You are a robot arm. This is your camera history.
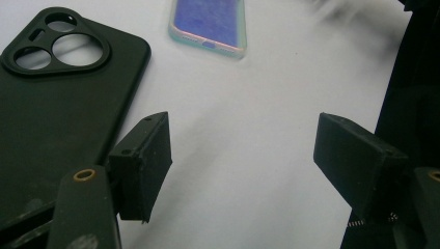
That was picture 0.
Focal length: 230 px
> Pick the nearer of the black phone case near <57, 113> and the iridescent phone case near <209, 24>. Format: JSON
{"value": "black phone case"}
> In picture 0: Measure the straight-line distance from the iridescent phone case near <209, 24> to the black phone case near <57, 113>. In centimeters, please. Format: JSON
{"value_cm": 15.8}
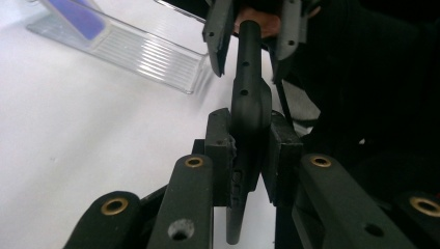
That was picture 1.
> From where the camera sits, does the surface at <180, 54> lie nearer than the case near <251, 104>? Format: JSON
{"value": false}
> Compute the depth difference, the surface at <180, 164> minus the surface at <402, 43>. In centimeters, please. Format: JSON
{"value_cm": -20.5}
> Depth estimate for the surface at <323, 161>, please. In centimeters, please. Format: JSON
{"value_cm": 7.2}
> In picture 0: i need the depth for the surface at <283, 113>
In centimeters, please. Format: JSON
{"value_cm": 20.2}
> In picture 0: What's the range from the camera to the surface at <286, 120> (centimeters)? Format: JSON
{"value_cm": 19.9}
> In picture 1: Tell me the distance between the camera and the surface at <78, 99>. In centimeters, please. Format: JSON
{"value_cm": 27.3}
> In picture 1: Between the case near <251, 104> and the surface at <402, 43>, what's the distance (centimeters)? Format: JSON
{"value_cm": 29.7}
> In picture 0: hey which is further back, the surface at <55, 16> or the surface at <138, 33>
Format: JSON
{"value": "surface at <138, 33>"}
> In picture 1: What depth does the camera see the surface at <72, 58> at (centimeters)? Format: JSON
{"value_cm": 30.9}
